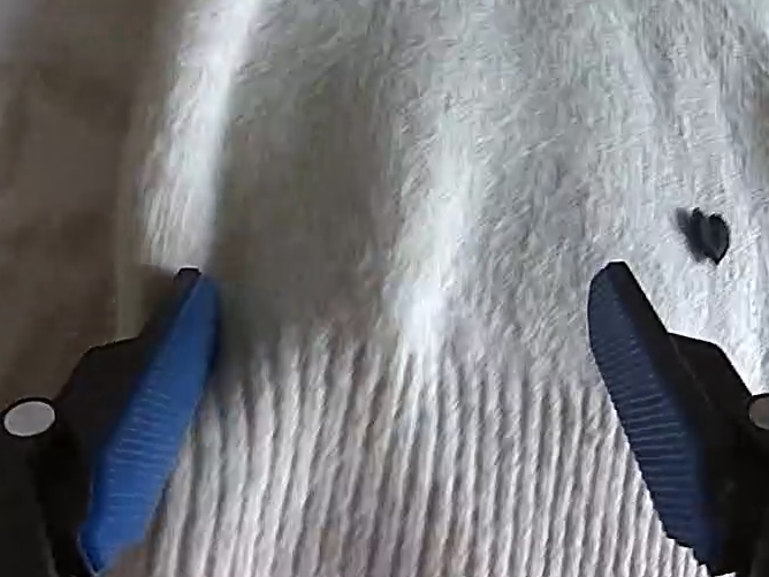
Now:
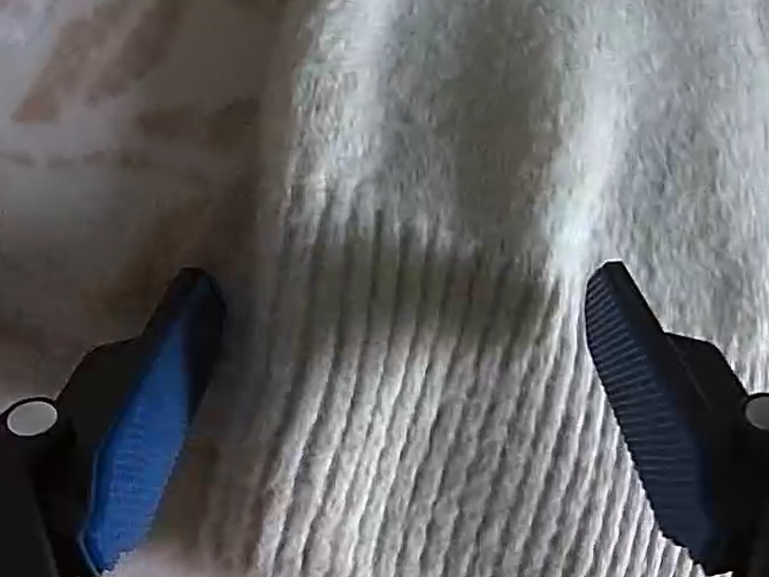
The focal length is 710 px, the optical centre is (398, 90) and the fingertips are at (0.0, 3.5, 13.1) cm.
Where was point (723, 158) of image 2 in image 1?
[594, 198]
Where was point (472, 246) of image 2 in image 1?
[321, 336]
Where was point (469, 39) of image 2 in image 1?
[305, 128]
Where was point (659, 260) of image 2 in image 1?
[525, 315]
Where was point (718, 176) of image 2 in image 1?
[589, 219]
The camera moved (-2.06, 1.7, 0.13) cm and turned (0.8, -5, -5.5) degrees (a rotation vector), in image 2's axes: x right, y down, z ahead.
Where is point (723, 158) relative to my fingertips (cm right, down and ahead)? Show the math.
Match in image 1: (594, 198)
Lens distortion: noticeable, but triangulation still works here
With the camera's turn undone = (594, 198) rotated by (-0.8, 5, 5.5) degrees = (651, 233)
Parallax in y = 233 - 158 = 75 px
Pixels from centre = 233 - 90 = 143 px
Depth = (focal length × move down - pixels from centre × move ahead) / parallax = (710 × 1.7 - 143 × 0.13) / 75 = (1207 - 18.59) / 75 = 1188.41 / 75 = 15.8 cm
Right of the camera ≈ 7.9 cm
Down from the camera ≈ 1.6 cm
Offset = (right, down, depth) - fingertips = (7.9, 1.6, 15.8) - (0.0, 3.5, 13.1) = (7.9, -1.9, 2.7) cm
Between the fingers? no
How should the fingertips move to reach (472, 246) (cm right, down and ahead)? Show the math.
Match in image 1: (321, 336)
Lens distortion: small
With the camera's turn undone = (321, 336) rotated by (-0.8, 5, 5.5) degrees = (359, 340)
Parallax in x = 359 - 472 = -113 px
Pixels from centre = 359 - 398 = -39 px
Depth = (focal length × move right - pixels from centre × move ahead) / parallax = (710 × (-2.06) - (-39) × 0.13) / (-113) = (-1462.6 - (-5.07)) / (-113) = -1457.53 / (-113) = 12.9 cm
Right of the camera = (x - centre x) × depth / focal length = (472 - 398) × 12.9 / 710 = 1.3 cm
Down from the camera = (y - centre y) × depth / focal length = (246 - 90) × 12.9 / 710 = 2.8 cm
Offset = (right, down, depth) - fingertips = (1.3, 2.8, 12.9) - (0.0, 3.5, 13.1) = (1.3, -0.7, -0.2) cm
Between the fingers? yes
